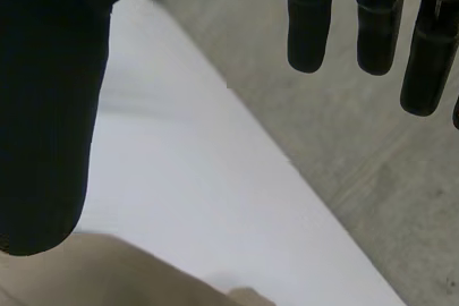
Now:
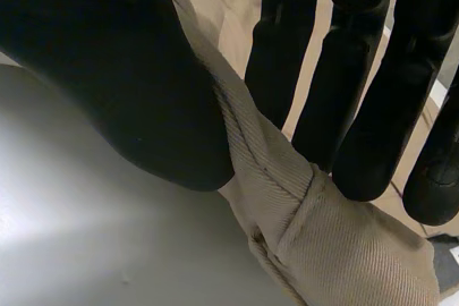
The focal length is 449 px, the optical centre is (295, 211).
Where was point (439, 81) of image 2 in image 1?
[338, 222]
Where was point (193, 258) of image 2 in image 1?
out of view
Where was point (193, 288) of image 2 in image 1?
out of view
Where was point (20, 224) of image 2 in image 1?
out of view
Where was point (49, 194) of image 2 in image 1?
out of view
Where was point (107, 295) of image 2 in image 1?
out of view
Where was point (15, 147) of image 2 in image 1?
out of view
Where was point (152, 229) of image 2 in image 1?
out of view
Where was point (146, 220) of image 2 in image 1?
out of view
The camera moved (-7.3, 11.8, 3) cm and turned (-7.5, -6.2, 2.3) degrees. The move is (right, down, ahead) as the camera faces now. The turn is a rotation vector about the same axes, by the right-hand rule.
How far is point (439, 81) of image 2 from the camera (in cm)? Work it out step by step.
Same point in image 1: (338, 222)
Lens distortion: small
Corrected for the turn = (338, 222) rotated by (7.5, 6.2, -2.3) degrees = (387, 160)
Shift in y = 160 - 81 = 79 px
Pixels from centre = 160 - 211 = -51 px
Depth = (focal length * move down - pixels from centre * move ahead) / shift = (449 * 11.8 - (-51) * 3) / 79 = (5298.2 - (-153)) / 79 = 5451.2 / 79 = 69.0 cm
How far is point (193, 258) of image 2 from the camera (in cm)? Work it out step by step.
Same point in image 1: out of view, so can't triangulate
Depth ~ 20.4 cm
